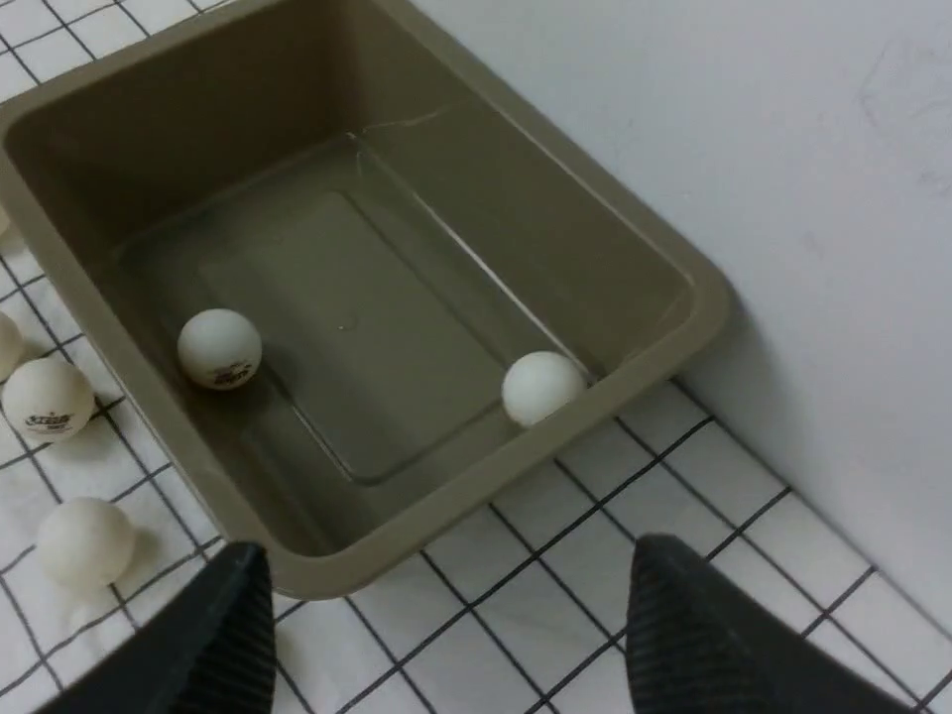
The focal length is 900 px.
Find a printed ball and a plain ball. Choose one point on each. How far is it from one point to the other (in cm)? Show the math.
Printed ball: at (219, 348), depth ~ 43.0 cm
Plain ball: at (542, 387), depth ~ 41.0 cm
Difference in the image plane ~ 15.3 cm
Depth difference = 43.0 - 41.0 = 2.0 cm
Total distance = sqrt(difference in the image plane**2 + depth difference**2) = sqrt(15.3**2 + 2.0**2) = 15.4 cm
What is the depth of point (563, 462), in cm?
42.8
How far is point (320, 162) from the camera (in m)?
0.540
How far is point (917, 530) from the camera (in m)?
0.352
